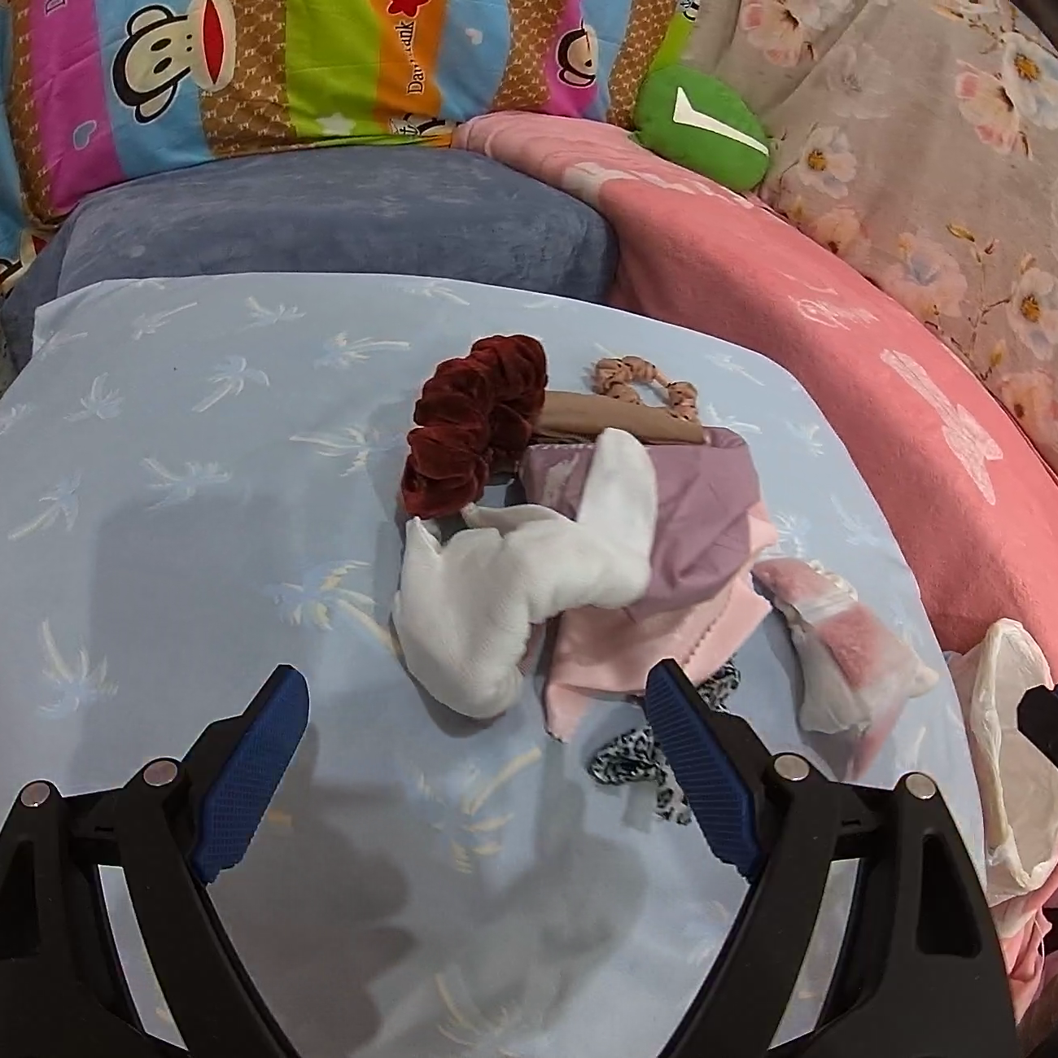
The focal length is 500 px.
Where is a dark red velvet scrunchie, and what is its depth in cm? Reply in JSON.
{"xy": [474, 413], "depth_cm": 18.4}
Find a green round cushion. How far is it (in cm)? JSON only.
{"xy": [700, 130], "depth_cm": 77.0}
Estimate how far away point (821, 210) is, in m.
0.764
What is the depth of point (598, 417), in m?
0.225
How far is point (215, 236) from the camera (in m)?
0.371
